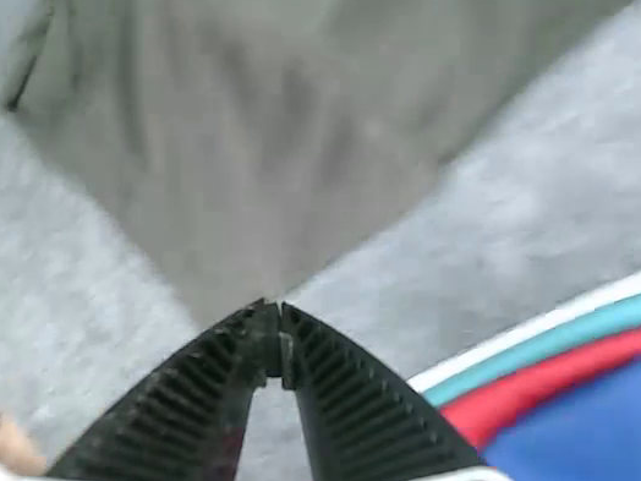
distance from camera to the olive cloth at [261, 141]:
20.3 centimetres
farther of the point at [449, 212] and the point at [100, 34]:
the point at [449, 212]
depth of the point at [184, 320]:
22.6 centimetres
